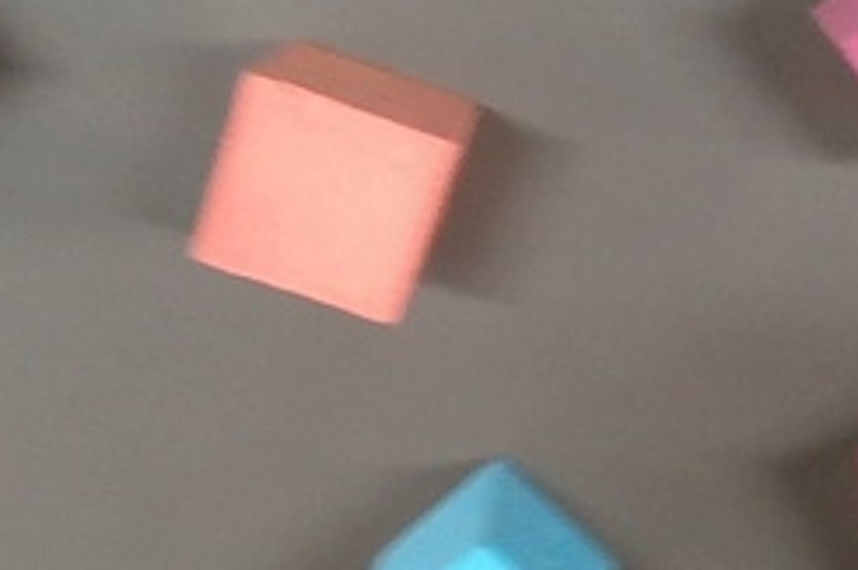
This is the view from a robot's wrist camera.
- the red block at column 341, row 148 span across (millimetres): 65
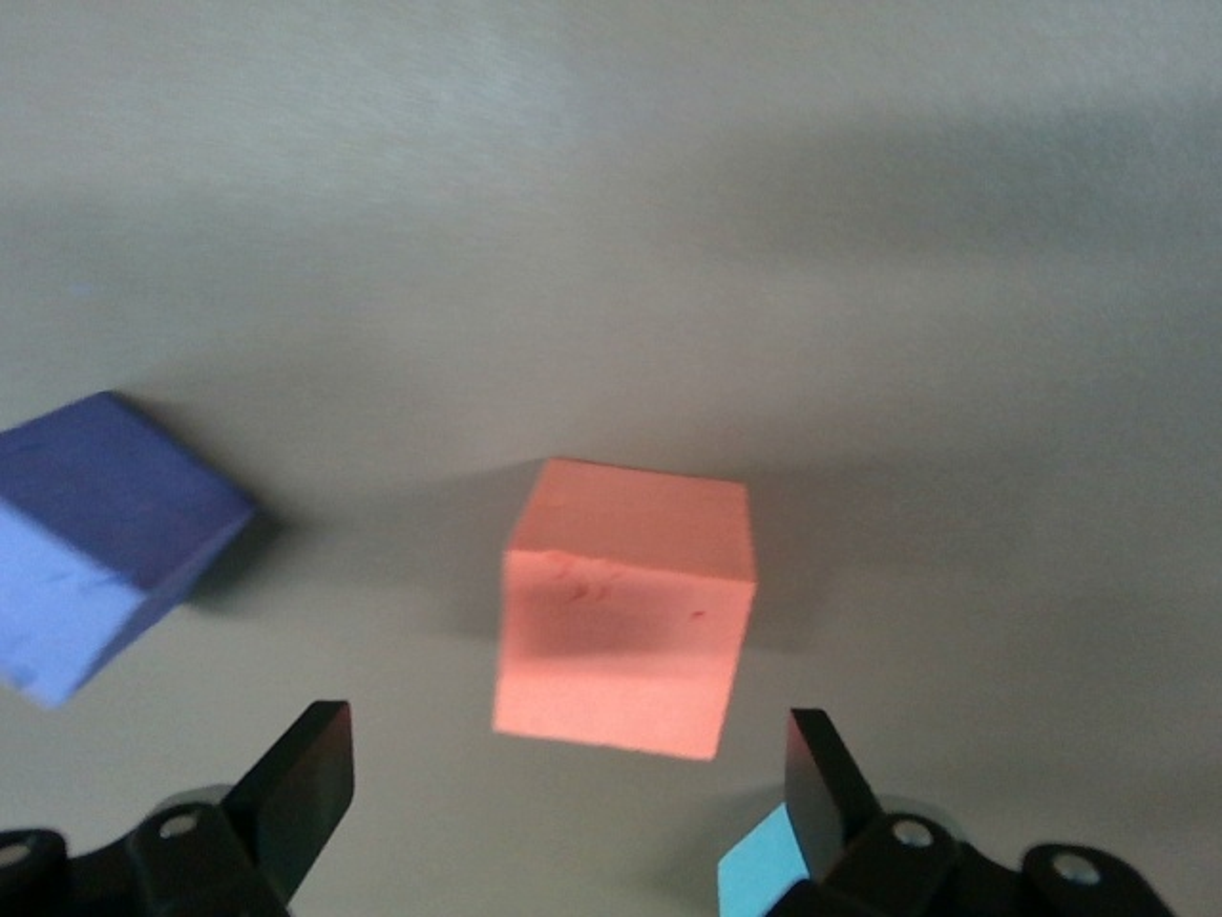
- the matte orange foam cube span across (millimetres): 61
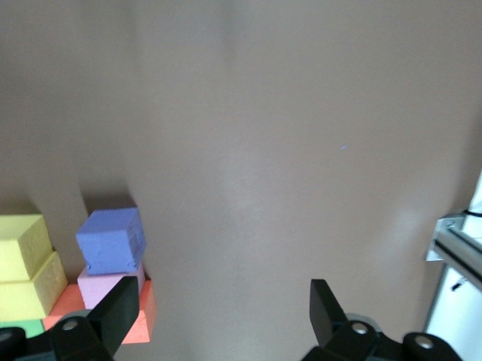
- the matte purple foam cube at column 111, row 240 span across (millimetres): 82
